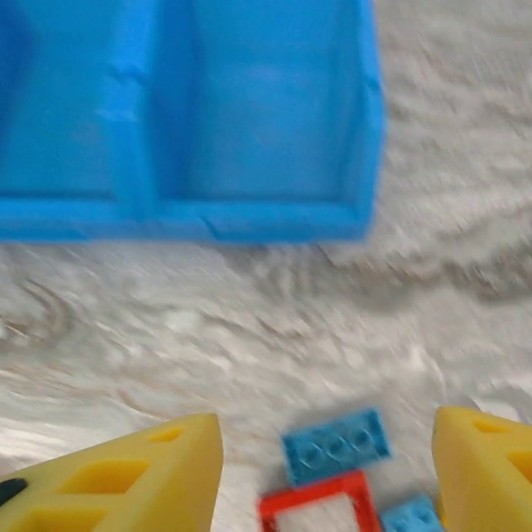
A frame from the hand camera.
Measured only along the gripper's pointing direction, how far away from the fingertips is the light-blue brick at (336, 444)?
12.4 cm
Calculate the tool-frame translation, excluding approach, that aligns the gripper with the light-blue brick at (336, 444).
0.8 cm right and 14.1 cm down
